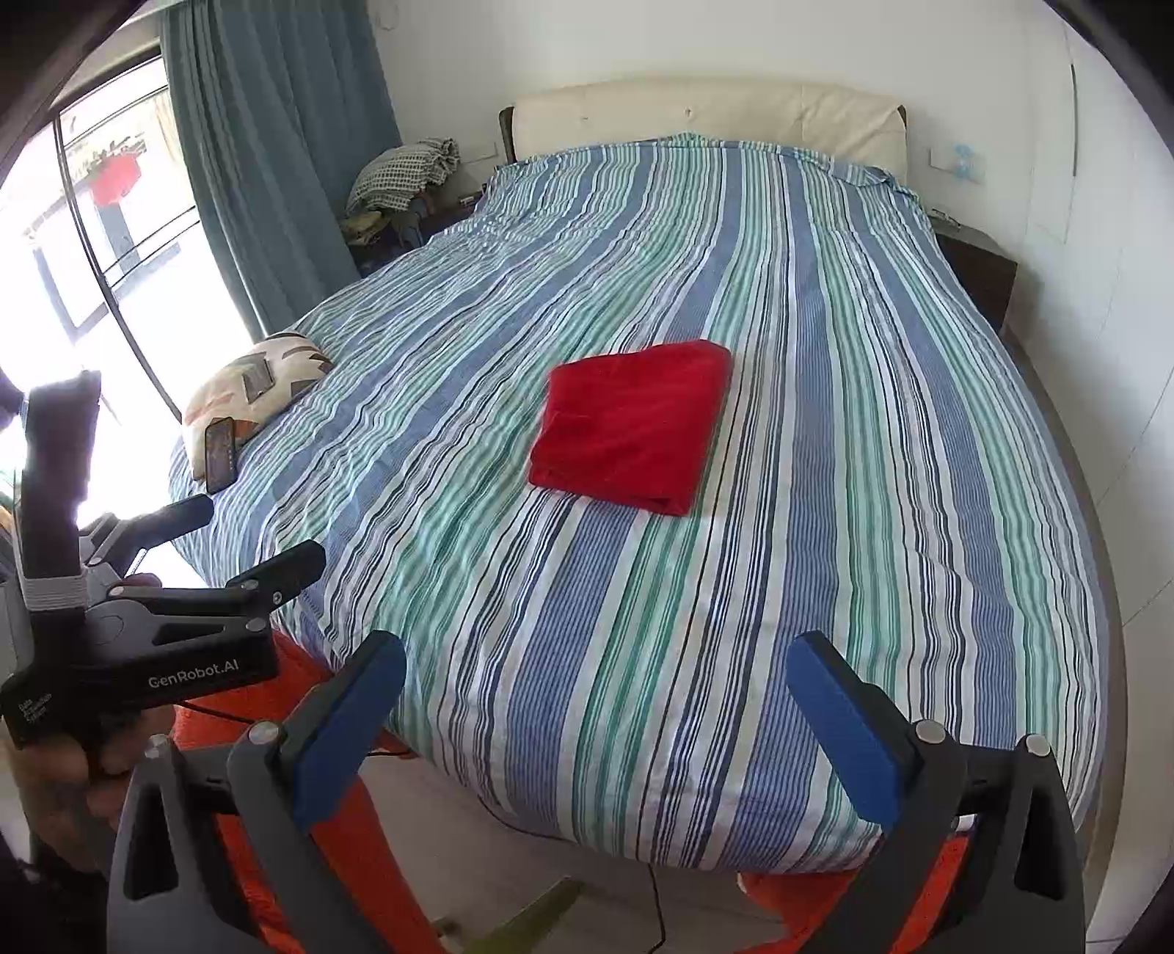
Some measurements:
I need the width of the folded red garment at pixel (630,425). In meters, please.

0.20 meters

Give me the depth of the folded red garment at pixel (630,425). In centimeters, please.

49 centimeters

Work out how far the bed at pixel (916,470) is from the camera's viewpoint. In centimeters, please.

42 centimeters

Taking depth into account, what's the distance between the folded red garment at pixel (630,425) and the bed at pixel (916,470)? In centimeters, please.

34 centimeters

